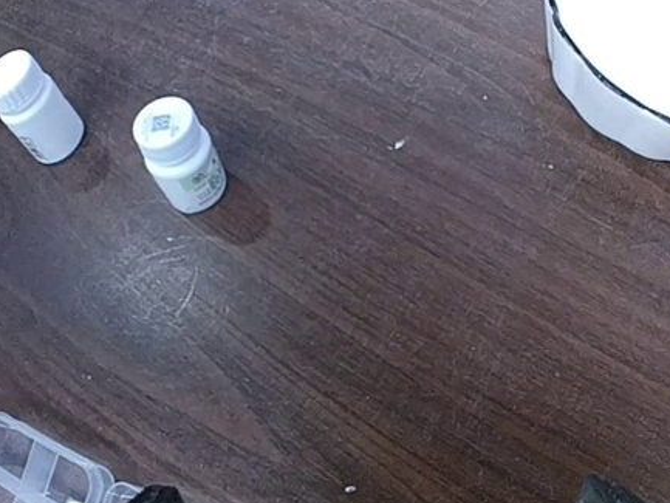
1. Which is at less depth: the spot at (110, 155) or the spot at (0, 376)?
The spot at (0, 376)
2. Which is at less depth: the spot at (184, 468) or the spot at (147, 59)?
The spot at (184, 468)
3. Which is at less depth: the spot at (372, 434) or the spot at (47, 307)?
The spot at (372, 434)
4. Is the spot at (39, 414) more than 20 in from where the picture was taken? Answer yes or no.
No
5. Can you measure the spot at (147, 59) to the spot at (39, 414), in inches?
7.8 in
